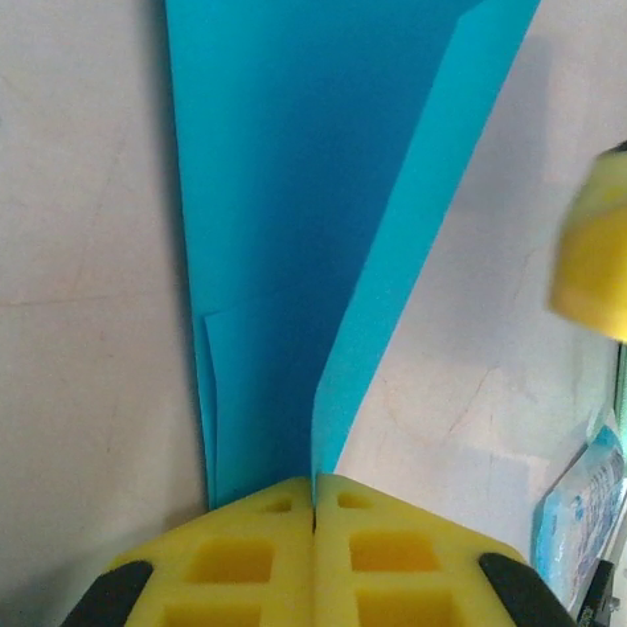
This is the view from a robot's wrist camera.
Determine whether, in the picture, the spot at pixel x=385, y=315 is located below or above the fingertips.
Above.

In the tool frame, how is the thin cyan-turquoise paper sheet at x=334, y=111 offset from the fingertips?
Right: 3 millimeters, up: 65 millimeters and forward: 15 millimeters.

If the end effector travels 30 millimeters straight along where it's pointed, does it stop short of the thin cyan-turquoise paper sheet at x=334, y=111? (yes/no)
No.

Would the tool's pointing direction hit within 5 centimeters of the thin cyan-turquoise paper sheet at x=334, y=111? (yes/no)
No.

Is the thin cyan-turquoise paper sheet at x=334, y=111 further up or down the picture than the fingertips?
Up.

